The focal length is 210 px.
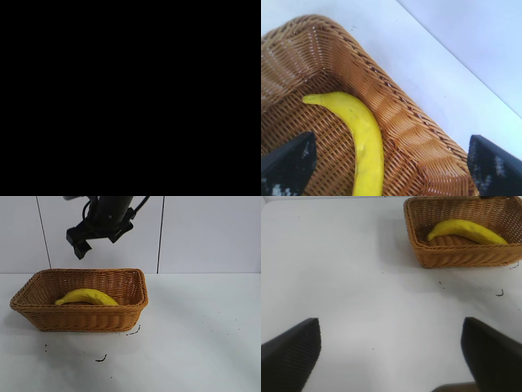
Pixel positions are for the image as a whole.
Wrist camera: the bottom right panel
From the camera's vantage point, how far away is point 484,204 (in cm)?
53.4

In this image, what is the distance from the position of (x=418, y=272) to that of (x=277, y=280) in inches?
12.11

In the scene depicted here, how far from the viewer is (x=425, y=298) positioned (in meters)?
0.434

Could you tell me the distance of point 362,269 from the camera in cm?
48.2

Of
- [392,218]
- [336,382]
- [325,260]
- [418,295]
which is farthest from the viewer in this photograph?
[392,218]

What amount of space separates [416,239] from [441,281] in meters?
0.111

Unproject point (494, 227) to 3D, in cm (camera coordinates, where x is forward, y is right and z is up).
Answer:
(56.2, 26.7, 16.1)

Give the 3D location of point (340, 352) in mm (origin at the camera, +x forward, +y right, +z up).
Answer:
(360, -91, -108)

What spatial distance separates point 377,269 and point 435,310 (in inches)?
6.42

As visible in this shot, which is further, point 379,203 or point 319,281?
point 379,203

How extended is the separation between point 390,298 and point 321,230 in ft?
0.933

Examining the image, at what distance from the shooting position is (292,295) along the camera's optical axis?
43.2cm

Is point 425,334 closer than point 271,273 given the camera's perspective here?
Yes

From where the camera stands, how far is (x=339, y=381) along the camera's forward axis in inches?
13.02

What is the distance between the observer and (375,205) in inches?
25.53

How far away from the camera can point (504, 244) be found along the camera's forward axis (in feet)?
1.362

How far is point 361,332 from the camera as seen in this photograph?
38.4cm
